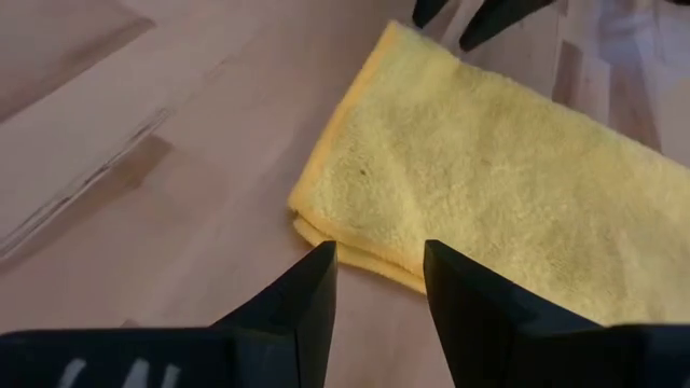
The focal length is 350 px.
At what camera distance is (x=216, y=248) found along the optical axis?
135 mm

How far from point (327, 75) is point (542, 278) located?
0.154m

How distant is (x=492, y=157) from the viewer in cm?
20.1

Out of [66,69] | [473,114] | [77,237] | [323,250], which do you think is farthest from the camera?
[473,114]

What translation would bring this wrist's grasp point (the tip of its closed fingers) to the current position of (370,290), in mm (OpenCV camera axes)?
(-1, 20, 34)

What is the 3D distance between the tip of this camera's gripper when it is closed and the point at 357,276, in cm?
3.9

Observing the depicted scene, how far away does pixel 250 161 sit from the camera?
159 millimetres

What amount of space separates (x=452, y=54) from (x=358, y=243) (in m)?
0.161

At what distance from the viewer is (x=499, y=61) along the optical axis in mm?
252

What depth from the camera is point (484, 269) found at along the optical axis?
3.28 inches

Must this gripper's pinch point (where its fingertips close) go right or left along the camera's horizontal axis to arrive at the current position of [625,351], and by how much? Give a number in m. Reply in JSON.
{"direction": "right", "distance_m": 0.019}

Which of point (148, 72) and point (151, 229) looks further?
point (148, 72)

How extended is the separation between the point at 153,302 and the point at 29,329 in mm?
35

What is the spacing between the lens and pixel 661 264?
0.632 feet

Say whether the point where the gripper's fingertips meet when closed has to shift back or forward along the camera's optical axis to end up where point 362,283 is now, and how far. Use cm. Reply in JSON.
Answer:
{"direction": "forward", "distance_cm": 3.5}

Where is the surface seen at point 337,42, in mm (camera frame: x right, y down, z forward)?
(-6, -94, 216)

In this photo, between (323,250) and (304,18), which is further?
(304,18)

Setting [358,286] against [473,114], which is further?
[473,114]

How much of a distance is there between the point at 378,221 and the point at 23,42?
0.182 m

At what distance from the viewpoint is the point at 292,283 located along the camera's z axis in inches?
3.00

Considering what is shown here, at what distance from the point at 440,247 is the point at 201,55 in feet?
0.520

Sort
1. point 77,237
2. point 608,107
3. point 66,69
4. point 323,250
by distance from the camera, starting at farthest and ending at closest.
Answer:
point 608,107 > point 66,69 > point 77,237 > point 323,250

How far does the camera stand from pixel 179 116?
0.526ft

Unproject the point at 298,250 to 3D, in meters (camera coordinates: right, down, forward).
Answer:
(-0.020, 0.023, 0.143)

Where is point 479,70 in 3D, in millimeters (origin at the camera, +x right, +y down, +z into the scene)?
(87, -82, 230)

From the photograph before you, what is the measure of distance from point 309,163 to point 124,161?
0.077m

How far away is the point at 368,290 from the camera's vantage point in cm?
14.3
